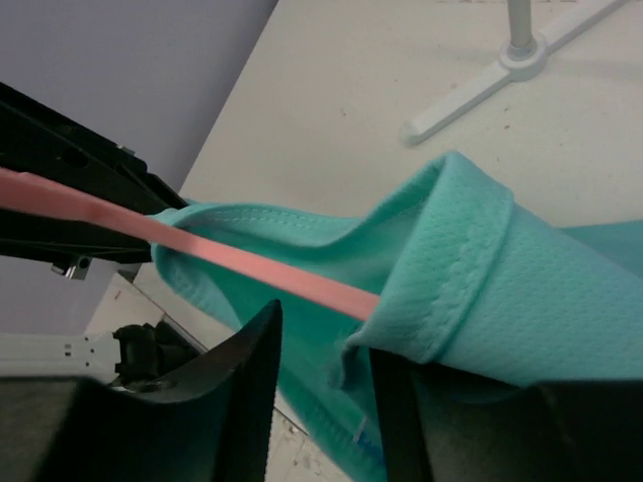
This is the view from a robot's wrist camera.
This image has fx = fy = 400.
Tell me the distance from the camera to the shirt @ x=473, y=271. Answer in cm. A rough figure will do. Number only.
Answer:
9
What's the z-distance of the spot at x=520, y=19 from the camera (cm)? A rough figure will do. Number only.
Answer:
46
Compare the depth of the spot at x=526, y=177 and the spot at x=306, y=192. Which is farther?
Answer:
spot at x=306, y=192
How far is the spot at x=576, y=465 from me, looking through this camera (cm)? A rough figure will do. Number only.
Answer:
3
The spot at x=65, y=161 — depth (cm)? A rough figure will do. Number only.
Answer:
17
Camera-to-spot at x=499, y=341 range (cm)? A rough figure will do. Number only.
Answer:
8
